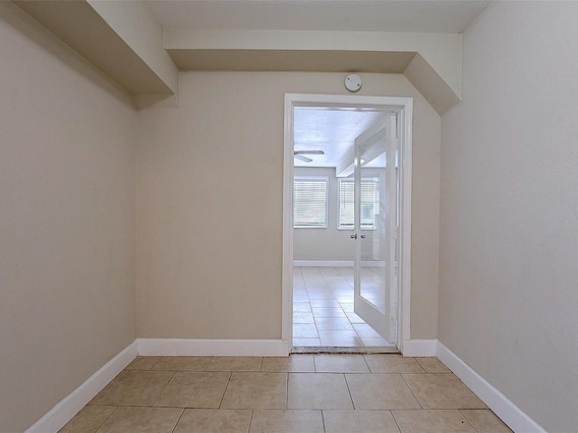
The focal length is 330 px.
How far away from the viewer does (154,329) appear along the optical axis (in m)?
2.69

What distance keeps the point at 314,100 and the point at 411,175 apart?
39.1 inches

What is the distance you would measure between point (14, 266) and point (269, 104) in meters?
1.97

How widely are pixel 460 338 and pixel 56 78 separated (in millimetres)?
2993

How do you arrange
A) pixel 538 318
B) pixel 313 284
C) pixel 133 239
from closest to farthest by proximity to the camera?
pixel 538 318
pixel 133 239
pixel 313 284

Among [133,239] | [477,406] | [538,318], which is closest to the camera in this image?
[538,318]

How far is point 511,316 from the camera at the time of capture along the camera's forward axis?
183cm

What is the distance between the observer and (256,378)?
2327mm

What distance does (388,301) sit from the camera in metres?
2.88

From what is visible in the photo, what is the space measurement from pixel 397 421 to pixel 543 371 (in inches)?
30.9

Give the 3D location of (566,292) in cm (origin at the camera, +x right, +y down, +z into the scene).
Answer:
(123, 34, 147)

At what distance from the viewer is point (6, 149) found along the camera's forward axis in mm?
1443

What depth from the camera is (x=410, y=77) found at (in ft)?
8.69

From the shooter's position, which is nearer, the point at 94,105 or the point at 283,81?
the point at 94,105

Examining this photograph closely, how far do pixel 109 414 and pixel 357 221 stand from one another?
2751mm

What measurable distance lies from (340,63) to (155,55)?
4.38 feet

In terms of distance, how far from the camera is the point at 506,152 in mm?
1881

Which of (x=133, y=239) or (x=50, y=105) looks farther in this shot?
(x=133, y=239)

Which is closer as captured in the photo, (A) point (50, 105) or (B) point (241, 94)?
(A) point (50, 105)

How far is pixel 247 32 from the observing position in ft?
7.70

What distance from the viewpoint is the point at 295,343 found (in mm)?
2991

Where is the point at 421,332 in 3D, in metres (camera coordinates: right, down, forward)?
(1.08, 0.95, 2.71)

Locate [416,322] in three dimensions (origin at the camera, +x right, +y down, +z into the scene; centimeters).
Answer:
(104, 87, 270)
